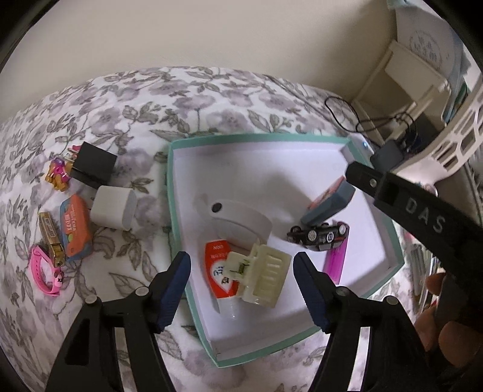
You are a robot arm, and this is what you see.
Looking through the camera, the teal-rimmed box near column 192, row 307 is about 131 mm away.
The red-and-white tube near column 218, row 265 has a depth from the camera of 153 mm.
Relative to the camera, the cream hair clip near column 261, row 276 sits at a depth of 145 mm.
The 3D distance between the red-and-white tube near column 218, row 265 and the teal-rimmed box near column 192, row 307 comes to 42 mm.
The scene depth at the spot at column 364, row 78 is 365 mm.
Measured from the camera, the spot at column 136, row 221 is 173 mm away.
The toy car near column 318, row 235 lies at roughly 171 mm from the camera.
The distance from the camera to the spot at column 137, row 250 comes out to 162 mm.
